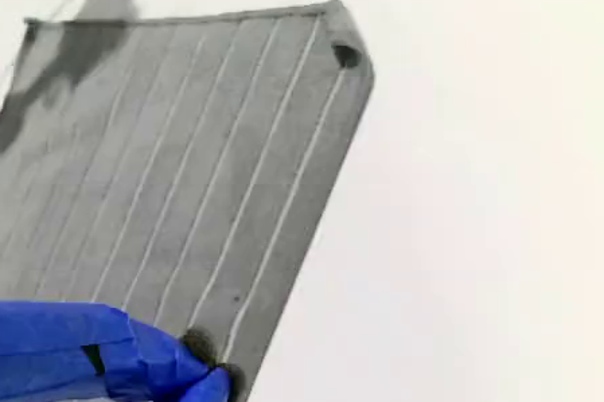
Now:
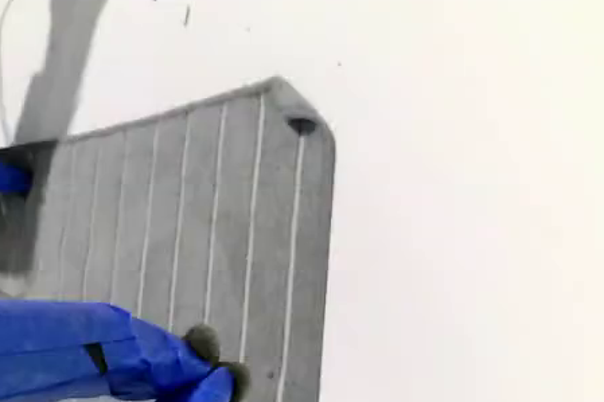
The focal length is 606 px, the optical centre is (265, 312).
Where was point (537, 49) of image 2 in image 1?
out of view
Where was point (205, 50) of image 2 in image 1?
out of view
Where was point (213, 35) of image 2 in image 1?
out of view
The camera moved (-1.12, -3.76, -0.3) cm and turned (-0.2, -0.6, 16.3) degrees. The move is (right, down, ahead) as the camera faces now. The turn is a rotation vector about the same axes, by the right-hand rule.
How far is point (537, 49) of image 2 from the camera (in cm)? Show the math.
In image 1: out of view, so can't triangulate
Estimated depth ≈ 21.6 cm
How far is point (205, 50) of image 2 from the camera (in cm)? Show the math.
In image 1: out of view, so can't triangulate
Estimated depth ≈ 33.5 cm
